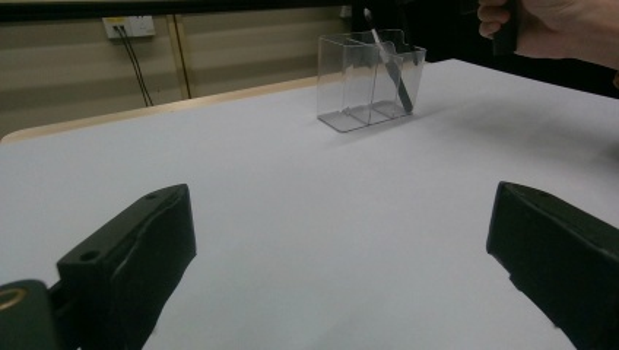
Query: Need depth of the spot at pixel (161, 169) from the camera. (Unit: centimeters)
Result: 30.6 cm
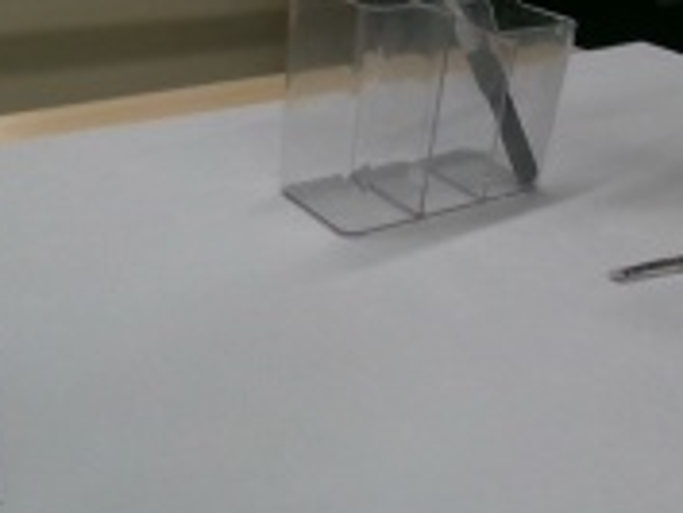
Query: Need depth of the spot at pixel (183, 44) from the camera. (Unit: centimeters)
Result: 167.9 cm
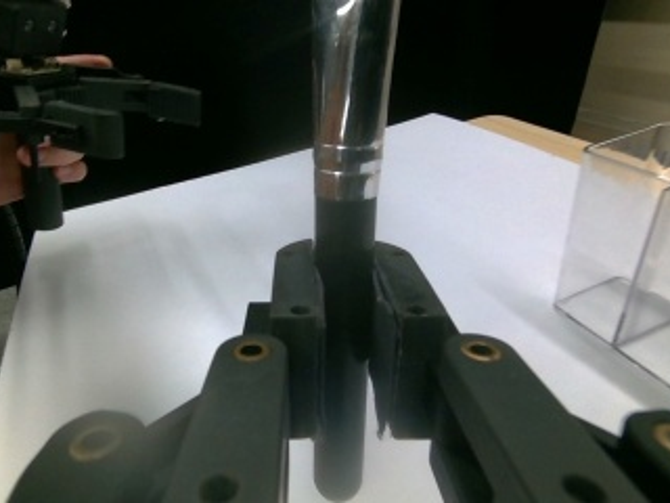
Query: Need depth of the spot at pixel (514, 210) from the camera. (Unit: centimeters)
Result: 38.1 cm
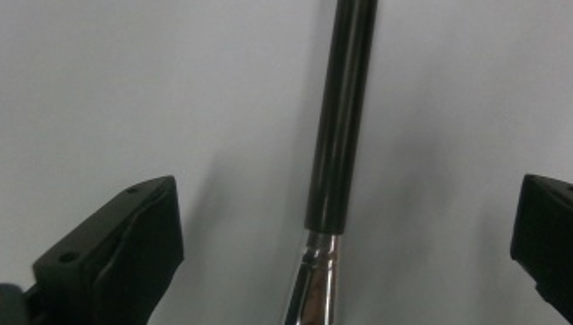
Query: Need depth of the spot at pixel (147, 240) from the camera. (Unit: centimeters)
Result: 7.5 cm
